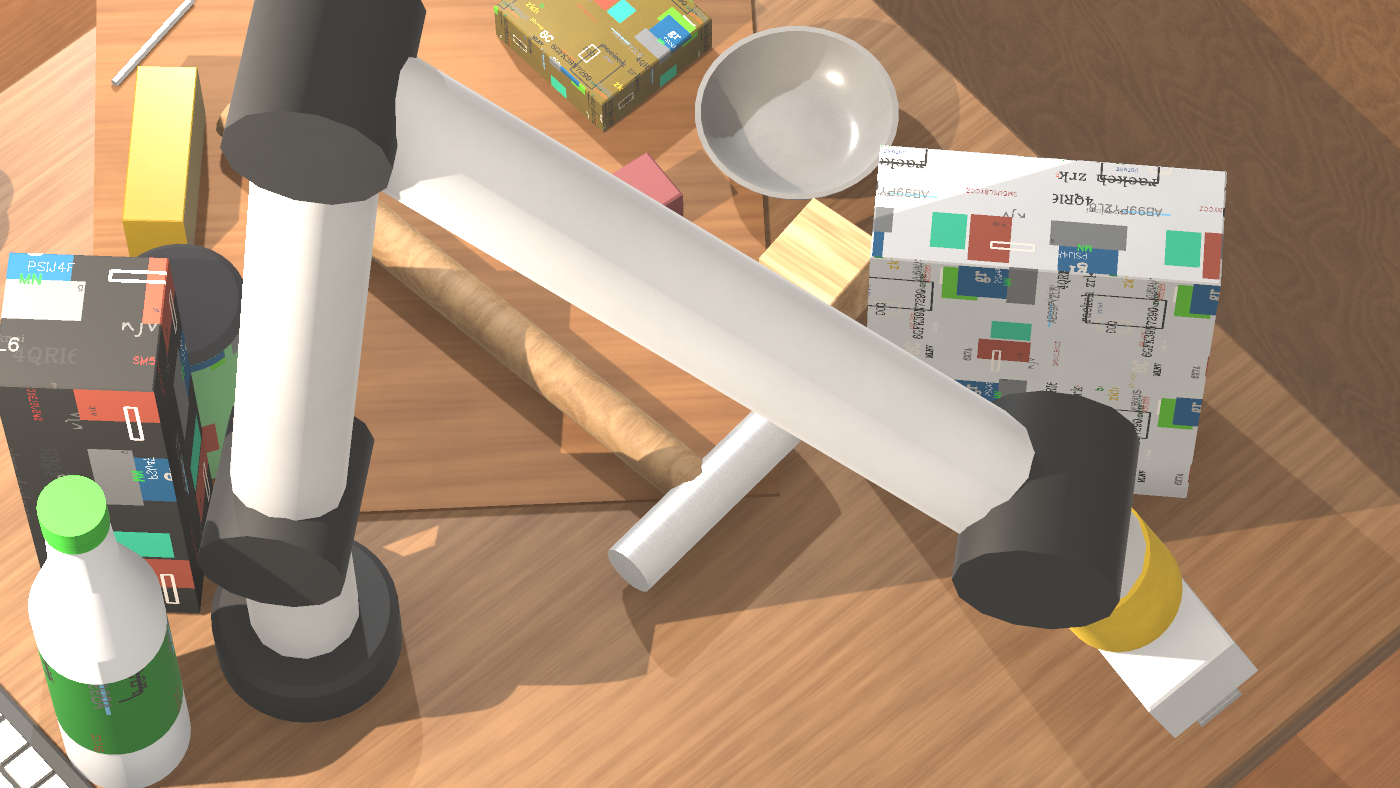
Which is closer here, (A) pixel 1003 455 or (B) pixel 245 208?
(A) pixel 1003 455

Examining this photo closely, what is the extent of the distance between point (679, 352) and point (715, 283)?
3.2 centimetres

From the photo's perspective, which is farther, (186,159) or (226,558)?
(186,159)

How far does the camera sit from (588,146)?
2.582 metres

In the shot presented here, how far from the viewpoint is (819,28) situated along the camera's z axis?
2.585 meters

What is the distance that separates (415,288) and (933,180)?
315 mm

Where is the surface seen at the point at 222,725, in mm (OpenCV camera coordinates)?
(-225, 156, 2433)

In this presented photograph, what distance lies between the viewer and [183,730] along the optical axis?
2.410m

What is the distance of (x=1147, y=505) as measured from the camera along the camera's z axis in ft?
8.155

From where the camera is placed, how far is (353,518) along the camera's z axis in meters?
2.316

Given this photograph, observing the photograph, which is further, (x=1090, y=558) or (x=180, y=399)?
(x=180, y=399)

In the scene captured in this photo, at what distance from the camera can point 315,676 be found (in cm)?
240.6

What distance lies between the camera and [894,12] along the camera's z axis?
320.6cm

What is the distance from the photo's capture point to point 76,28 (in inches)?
134.15

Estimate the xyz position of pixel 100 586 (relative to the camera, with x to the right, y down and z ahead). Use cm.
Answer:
(-26.4, 8.5, 226.7)

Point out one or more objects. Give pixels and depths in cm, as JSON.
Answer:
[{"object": "hammer", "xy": [591, 406], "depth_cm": 248.3}, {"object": "block", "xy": [164, 158], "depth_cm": 252.7}]

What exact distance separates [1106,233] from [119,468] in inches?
18.03

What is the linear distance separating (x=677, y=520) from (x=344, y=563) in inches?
8.21
